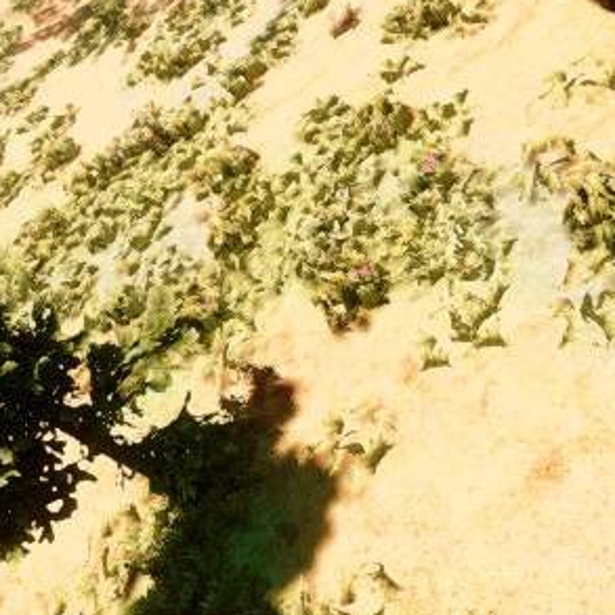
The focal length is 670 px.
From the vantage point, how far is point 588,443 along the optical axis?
4522 millimetres

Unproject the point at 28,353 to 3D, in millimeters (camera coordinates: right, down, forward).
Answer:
(-1587, 208, 4398)

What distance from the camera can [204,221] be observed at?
8.60 metres

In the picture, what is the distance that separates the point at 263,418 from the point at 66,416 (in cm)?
203

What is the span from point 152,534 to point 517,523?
10.4 ft

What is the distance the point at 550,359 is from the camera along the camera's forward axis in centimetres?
496

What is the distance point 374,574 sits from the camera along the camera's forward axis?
5.00 m

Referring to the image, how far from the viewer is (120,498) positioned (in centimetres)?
691

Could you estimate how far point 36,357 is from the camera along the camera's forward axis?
14.2ft

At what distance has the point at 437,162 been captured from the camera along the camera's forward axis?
22.1 feet

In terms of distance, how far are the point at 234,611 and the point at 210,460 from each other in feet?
4.05

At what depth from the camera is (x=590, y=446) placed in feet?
14.8

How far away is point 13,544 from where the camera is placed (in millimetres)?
4682

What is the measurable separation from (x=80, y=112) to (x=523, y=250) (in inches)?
396

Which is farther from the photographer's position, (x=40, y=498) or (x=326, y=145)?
(x=326, y=145)

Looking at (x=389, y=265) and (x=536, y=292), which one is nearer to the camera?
(x=536, y=292)

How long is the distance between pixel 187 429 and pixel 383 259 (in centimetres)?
234

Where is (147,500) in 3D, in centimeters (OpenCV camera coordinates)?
(-132, 160, 669)

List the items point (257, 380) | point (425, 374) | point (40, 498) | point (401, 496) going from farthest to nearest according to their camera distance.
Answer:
point (257, 380), point (425, 374), point (401, 496), point (40, 498)

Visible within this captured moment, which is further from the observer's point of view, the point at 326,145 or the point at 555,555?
the point at 326,145

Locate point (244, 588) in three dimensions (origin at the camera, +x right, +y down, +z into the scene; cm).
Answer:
(-39, 198, 559)

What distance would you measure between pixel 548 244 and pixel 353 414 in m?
2.13

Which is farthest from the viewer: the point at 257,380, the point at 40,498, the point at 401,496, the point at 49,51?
the point at 49,51
